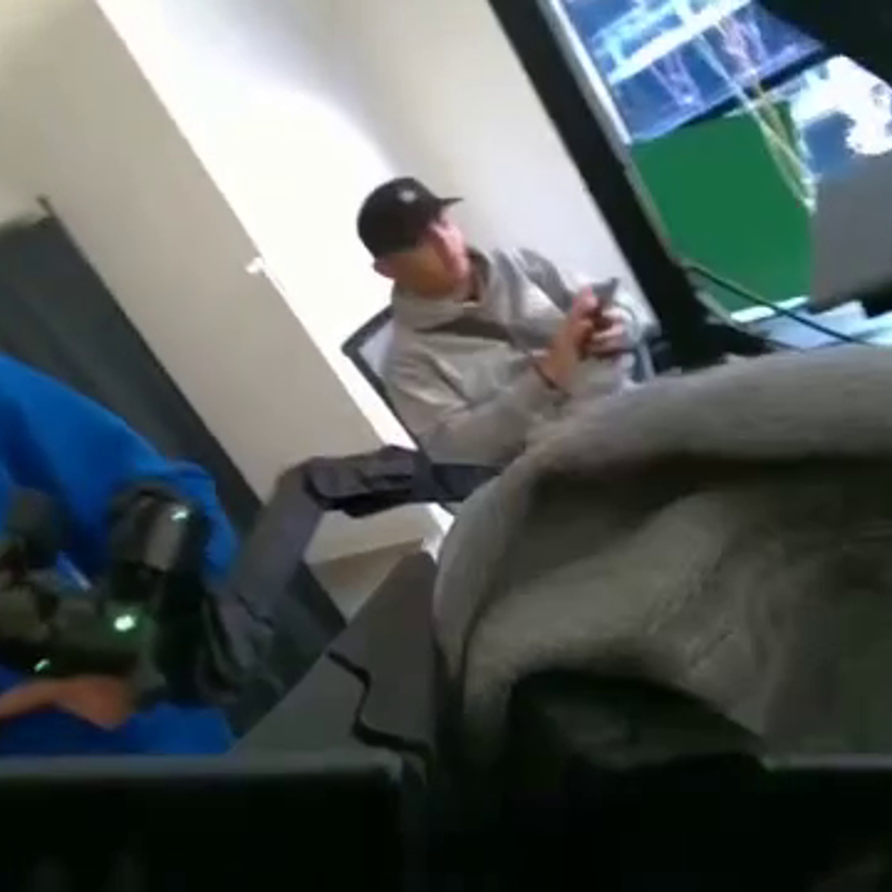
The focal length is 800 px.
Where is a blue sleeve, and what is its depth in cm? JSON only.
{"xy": [75, 454], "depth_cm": 74.5}
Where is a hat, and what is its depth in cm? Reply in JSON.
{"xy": [400, 211], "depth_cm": 166.1}
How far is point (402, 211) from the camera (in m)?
1.66
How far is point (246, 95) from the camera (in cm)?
315.5
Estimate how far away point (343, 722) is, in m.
0.06
